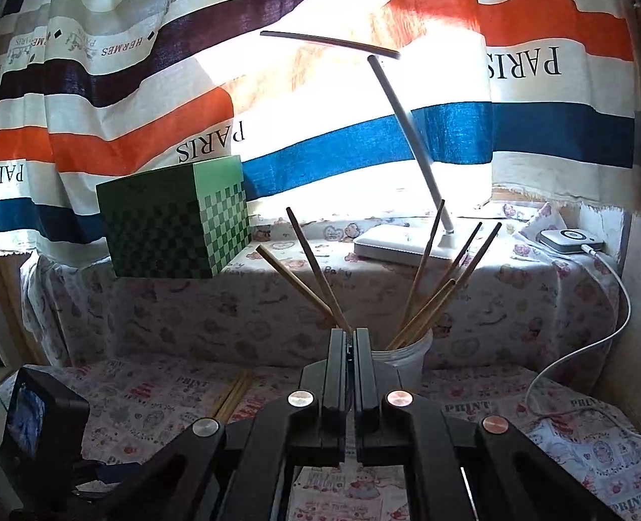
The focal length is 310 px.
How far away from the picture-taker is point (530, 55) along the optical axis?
0.764ft

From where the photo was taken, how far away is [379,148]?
393 mm

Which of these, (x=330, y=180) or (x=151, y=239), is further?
(x=330, y=180)

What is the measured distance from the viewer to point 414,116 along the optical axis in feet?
1.001

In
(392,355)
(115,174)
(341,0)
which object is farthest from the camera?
(115,174)

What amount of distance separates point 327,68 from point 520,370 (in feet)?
1.557

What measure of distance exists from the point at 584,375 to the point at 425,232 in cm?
33.5

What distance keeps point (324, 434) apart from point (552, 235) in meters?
0.424

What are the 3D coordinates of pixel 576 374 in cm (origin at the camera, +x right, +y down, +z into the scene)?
(38.0, 17.5, 32.1)

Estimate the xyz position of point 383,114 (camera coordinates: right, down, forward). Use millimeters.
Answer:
(78, -190, 364)

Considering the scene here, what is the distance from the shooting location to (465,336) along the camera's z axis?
1.118 ft

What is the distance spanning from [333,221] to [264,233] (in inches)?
4.11

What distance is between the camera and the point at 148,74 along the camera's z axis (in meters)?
0.319

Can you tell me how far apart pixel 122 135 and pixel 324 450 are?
0.489 metres

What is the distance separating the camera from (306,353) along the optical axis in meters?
0.386

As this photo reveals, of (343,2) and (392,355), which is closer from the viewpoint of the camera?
(392,355)

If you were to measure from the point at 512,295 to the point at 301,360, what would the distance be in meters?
0.278

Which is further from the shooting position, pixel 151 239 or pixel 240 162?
pixel 240 162

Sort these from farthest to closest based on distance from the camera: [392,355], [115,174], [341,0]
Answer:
[115,174] → [341,0] → [392,355]

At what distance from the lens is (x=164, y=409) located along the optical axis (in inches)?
12.48

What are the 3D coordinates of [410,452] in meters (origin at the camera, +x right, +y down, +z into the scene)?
(0.021, 0.047, 0.062)

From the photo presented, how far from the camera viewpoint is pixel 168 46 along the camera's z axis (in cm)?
30.2

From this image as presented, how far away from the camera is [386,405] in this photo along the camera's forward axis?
3.00 inches
